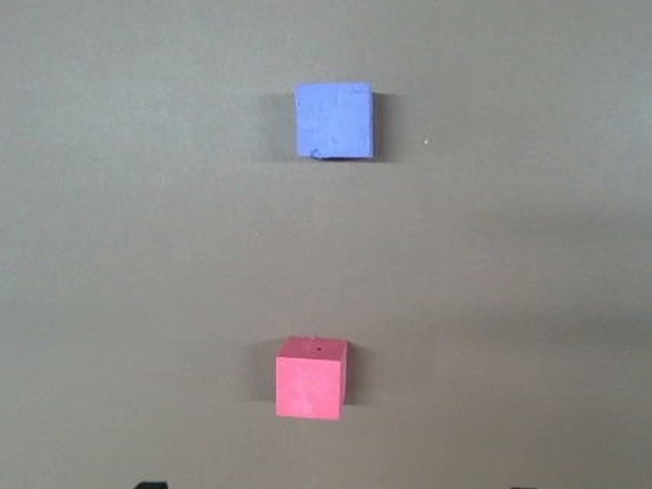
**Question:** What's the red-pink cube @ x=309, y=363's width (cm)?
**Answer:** The red-pink cube @ x=309, y=363: about 6.5 cm.

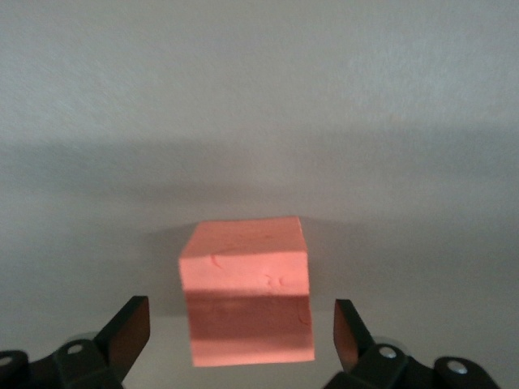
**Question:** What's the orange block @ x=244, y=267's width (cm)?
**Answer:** The orange block @ x=244, y=267: about 5.8 cm.

